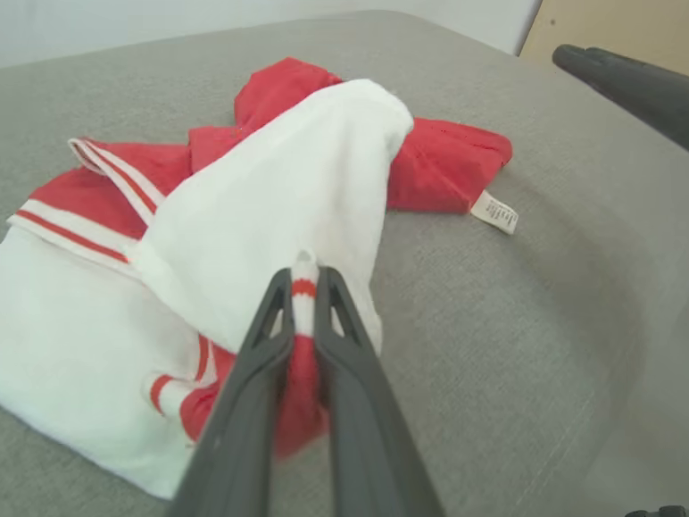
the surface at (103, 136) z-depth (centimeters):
27
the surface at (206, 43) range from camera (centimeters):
41
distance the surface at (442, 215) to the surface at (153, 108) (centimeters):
22
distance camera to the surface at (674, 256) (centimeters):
33
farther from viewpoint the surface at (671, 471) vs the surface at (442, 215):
surface at (671, 471)
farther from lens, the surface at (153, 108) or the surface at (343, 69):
surface at (343, 69)
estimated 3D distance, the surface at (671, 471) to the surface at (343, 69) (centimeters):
60
